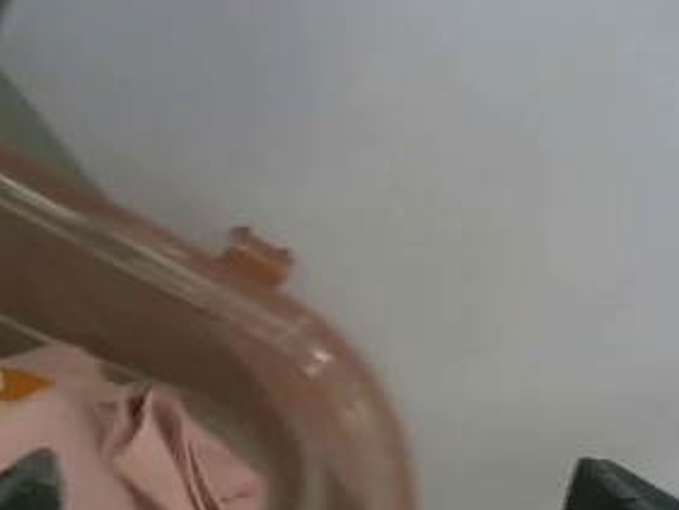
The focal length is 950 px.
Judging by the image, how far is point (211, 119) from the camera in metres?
0.53

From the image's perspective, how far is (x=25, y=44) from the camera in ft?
1.90

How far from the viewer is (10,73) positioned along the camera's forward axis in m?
0.60

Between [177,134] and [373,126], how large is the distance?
12.9 centimetres

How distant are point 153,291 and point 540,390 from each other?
205 millimetres

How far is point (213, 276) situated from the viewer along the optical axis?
48.2 centimetres

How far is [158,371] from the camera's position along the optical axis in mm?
516

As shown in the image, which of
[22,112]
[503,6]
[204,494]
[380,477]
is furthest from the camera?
[22,112]

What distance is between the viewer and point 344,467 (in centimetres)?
49.4

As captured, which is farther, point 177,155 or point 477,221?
point 177,155

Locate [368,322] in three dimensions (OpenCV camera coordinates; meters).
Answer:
(0.016, 0.039, 0.530)

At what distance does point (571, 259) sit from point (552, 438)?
10.9 cm

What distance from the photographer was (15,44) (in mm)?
583

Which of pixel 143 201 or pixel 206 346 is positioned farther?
pixel 143 201

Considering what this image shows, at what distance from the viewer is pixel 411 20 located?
43.9 centimetres

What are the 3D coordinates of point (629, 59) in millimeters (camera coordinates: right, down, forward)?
(118, -78, 394)

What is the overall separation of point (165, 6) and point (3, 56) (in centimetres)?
14.2

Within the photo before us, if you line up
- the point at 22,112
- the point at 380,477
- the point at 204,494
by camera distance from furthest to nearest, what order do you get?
the point at 22,112, the point at 380,477, the point at 204,494

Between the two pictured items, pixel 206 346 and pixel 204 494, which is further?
pixel 206 346

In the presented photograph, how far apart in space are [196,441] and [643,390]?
0.721ft

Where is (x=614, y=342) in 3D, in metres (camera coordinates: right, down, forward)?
(0.132, 0.042, 0.453)

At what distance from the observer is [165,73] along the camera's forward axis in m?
0.53

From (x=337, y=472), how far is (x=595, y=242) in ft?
0.59
